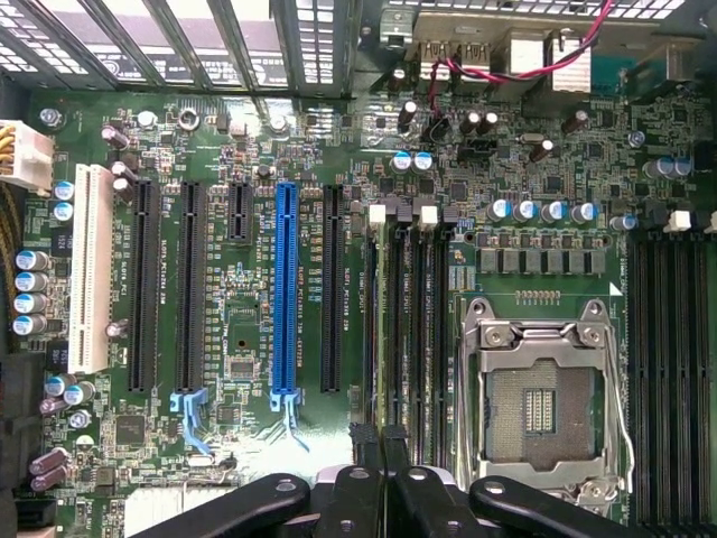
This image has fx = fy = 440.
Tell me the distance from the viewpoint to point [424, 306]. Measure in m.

The depth is 0.202 m.

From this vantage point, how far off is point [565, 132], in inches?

It's 8.3 in away.

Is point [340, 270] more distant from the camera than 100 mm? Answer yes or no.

Yes.

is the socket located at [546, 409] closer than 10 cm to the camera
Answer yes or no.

No.

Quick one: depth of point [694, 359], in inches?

Estimated at 8.2 in.

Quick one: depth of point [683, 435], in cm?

Roughly 20.6 cm from the viewpoint.

